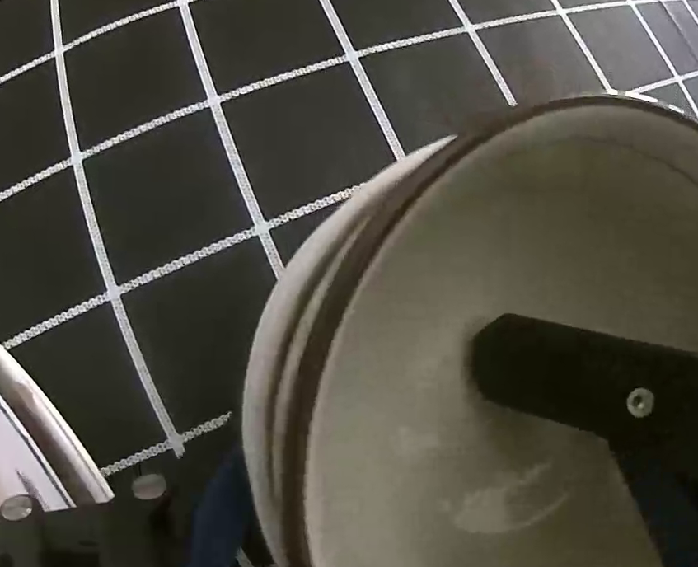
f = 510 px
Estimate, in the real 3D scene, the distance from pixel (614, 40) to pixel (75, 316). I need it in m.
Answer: 0.210
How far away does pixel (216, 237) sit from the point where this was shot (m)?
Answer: 0.128
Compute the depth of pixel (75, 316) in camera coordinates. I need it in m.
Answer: 0.119
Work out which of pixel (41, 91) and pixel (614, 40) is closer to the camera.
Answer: pixel (41, 91)
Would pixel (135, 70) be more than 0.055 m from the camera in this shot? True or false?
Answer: true
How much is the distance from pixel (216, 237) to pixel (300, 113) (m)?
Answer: 0.042
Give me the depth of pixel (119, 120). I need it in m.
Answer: 0.129
